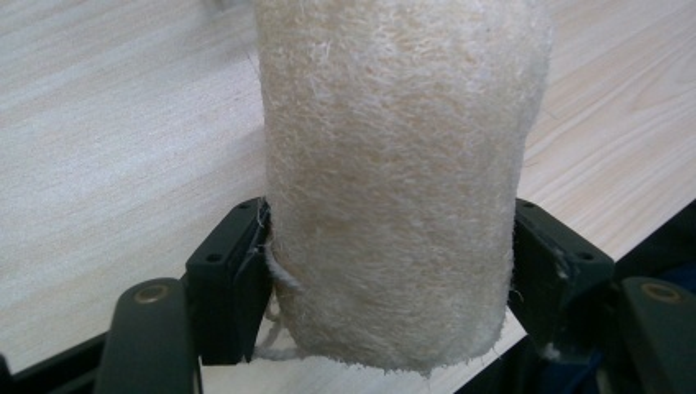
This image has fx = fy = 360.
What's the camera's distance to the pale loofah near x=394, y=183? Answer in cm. About 6.1 cm.
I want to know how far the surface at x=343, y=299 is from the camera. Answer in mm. About 69 mm.
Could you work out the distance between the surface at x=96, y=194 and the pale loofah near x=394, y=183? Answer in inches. About 4.8 in.
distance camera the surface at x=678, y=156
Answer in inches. About 8.5 in.
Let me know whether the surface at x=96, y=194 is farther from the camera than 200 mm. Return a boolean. False
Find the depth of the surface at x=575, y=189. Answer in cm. About 19.5 cm.
